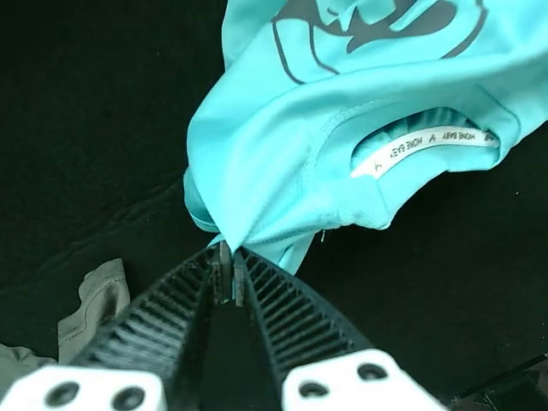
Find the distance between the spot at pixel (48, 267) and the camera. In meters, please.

0.292

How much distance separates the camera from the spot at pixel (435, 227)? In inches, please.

10.0

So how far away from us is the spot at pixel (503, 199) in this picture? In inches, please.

9.7

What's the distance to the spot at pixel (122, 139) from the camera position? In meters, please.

0.273

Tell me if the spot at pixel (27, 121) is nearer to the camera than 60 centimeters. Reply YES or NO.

YES

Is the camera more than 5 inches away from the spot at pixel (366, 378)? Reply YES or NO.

NO

